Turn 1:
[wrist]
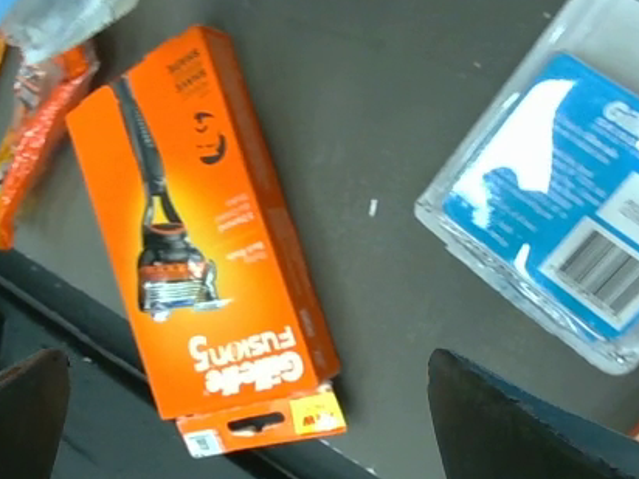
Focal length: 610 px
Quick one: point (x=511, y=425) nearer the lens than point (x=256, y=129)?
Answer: yes
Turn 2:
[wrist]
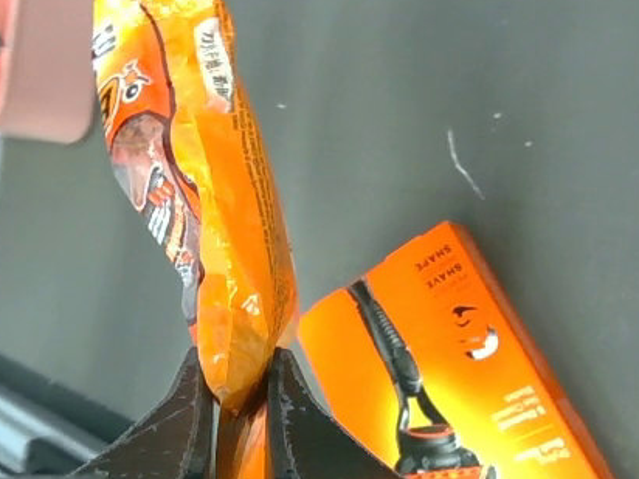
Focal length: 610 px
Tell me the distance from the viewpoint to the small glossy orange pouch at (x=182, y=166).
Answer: Roughly 5.0 inches.
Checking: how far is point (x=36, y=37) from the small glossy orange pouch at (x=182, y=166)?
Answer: approx 13.8 inches
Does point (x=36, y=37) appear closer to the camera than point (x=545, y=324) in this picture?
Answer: no
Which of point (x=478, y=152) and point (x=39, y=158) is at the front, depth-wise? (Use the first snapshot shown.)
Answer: I'd say point (x=478, y=152).
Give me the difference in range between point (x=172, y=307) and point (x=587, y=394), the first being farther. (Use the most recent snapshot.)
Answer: Around 5.3 inches, I think.
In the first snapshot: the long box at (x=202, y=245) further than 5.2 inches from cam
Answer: yes
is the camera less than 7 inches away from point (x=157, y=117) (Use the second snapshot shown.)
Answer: yes
